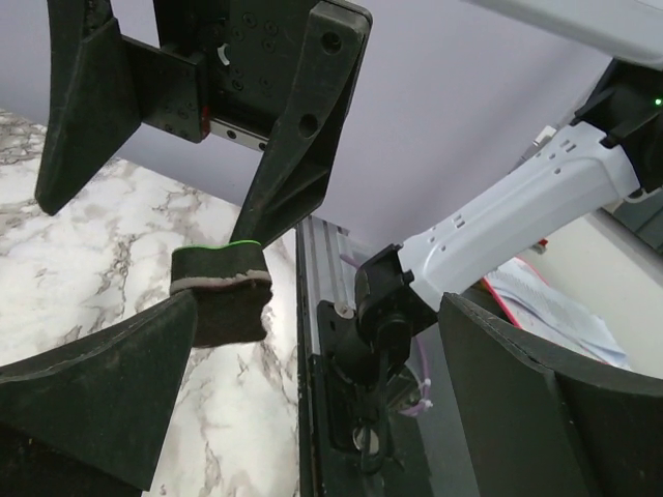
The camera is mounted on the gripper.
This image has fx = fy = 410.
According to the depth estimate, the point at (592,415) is 63 mm from the camera.
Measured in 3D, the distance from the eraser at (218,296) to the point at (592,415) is 120 mm.
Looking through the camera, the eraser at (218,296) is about 149 mm away.
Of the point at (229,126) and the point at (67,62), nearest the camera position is the point at (67,62).
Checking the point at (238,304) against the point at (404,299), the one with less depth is the point at (238,304).
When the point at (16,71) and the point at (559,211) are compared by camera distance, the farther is the point at (16,71).
